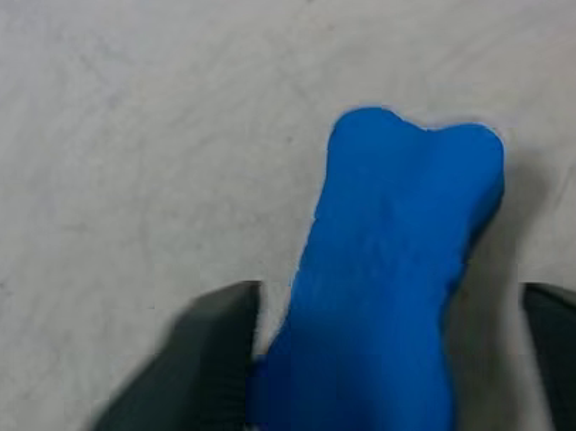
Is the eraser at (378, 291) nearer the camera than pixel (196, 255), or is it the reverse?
the eraser at (378, 291)

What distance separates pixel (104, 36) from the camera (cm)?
18.2 centimetres

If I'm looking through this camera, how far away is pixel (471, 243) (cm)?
10.8 centimetres

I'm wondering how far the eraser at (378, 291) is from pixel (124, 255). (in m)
0.071 metres

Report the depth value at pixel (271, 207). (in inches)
5.5 inches

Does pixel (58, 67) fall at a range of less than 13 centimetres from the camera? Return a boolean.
false

